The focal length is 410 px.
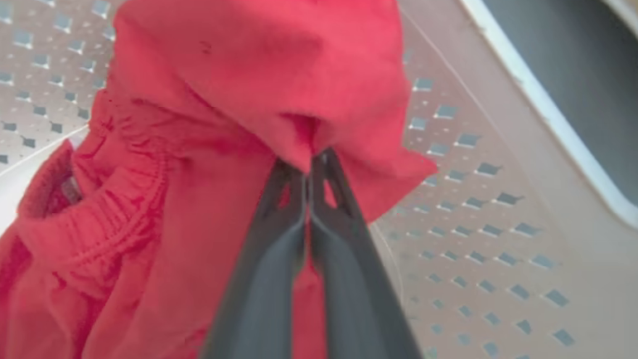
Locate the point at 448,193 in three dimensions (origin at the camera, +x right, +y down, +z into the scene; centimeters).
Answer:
(4.9, 0.5, 15.2)

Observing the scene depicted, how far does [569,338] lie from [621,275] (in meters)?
0.030

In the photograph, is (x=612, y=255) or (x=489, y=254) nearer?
(x=612, y=255)

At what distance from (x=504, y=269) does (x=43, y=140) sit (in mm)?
195

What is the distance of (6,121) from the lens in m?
0.149

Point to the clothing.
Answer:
(252, 48)

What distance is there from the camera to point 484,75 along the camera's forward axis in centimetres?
11.0

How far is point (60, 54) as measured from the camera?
13.5cm

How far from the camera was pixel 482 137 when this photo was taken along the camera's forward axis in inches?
4.90

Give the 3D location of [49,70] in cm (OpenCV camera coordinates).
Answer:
(-9.7, -3.9, 13.9)

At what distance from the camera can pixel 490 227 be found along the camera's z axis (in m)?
0.144

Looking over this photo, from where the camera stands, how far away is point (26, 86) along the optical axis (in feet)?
0.458

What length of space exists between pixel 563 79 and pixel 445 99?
23.6cm

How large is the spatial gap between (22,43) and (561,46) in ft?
1.124

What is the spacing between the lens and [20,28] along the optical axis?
11.4cm

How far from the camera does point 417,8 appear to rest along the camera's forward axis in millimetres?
110

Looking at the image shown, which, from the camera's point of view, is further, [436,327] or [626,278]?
[436,327]

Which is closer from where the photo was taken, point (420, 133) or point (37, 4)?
point (37, 4)
